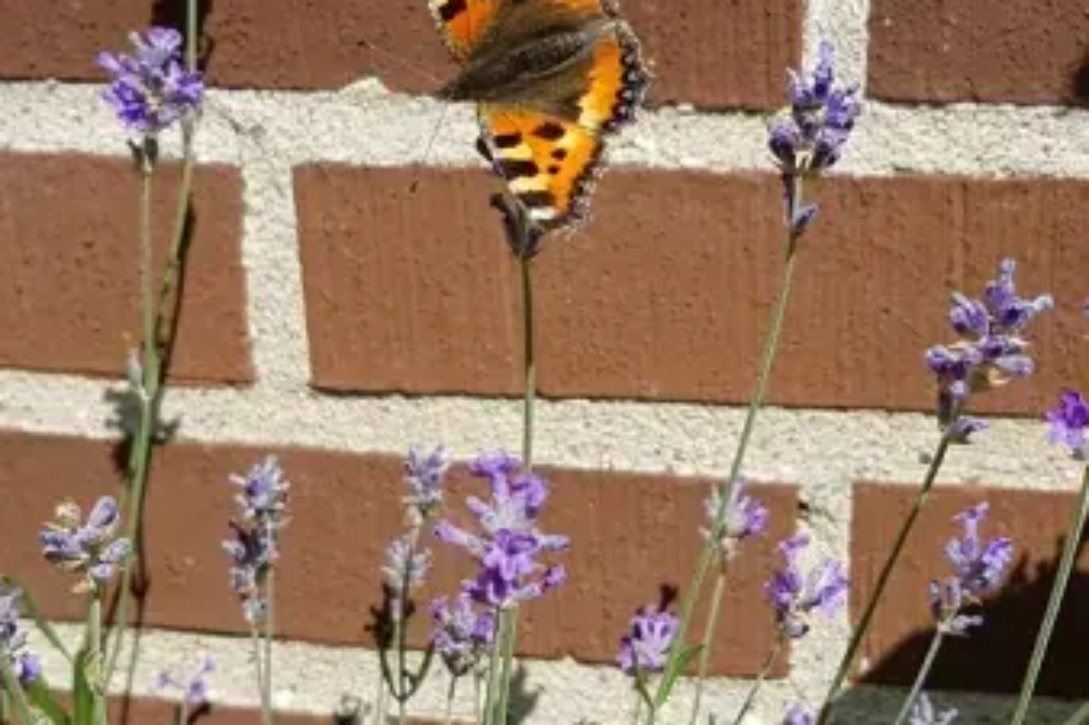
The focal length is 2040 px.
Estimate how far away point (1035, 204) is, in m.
0.354
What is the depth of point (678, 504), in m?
0.383
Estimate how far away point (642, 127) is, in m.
0.359
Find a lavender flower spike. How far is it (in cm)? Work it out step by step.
Pixel: (813, 133)
Endpoints: (794, 240), (832, 43)
Span in pixels = sqrt((832 - 794)^2 + (240 - 43)^2) = 201 px
Physical span ≈ 3.1 cm
Distance = focal length * physical span / span in pixels = 2040 * 3.1 / 201 = 31.5 cm
